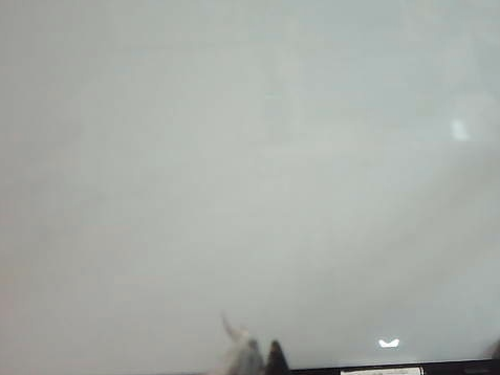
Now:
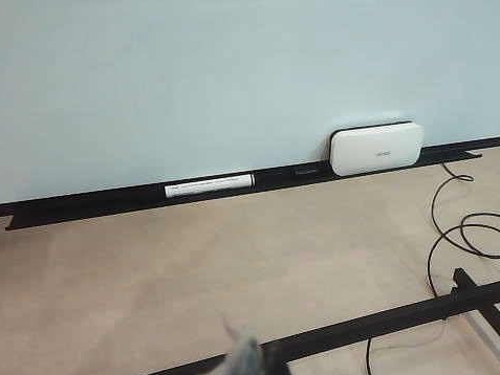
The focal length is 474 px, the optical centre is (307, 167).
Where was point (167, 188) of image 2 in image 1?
[342, 373]
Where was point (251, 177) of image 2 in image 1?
[420, 371]
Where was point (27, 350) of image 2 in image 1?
out of view
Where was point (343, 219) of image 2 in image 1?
hidden
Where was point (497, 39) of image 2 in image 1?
out of view
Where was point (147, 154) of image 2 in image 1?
[328, 343]
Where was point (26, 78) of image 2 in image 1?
[244, 282]
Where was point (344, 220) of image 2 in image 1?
hidden
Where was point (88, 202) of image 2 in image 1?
out of view
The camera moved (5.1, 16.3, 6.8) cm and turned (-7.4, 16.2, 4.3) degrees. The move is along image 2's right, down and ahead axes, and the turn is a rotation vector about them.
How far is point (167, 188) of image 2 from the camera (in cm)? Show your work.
Same point in image 1: (342, 373)
Lens distortion: small
Without the rotation = (342, 373) rotated by (7.4, -16.2, -4.3) degrees = (221, 308)
Disparity in y = 308 - 188 = 120 px
Pixels from centre = 308 - 167 = 141 px
Depth = (focal length × move down - pixels from centre × move ahead) / disparity = (474 × 16.3 - 141 × 6.8) / 120 = (7726.2 - 958.8) / 120 = 6767.4 / 120 = 56.4 cm
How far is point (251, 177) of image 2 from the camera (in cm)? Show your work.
Same point in image 1: (420, 371)
Lens distortion: small
Without the rotation = (420, 371) rotated by (7.4, -16.2, -4.3) degrees = (294, 294)
Disparity in y = 294 - 177 = 117 px
Pixels from centre = 294 - 167 = 127 px
Depth = (focal length × move down - pixels from centre × move ahead) / disparity = (474 × 16.3 - 127 × 6.8) / 117 = (7726.2 - 863.6) / 117 = 6862.6 / 117 = 58.7 cm
